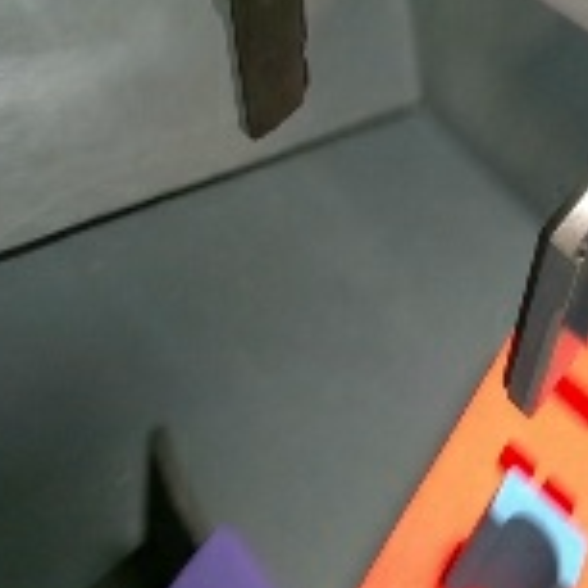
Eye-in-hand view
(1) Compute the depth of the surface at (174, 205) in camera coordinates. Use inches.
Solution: Looks like 17.4 in.
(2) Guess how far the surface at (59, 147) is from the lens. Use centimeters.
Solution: That's 39.4 cm.
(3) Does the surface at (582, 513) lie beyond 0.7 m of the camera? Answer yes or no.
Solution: no
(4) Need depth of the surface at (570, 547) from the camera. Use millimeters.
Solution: Its depth is about 223 mm.
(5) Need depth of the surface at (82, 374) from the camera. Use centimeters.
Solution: Somewhere near 34.3 cm.
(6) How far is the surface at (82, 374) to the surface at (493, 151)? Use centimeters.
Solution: approx 40.9 cm
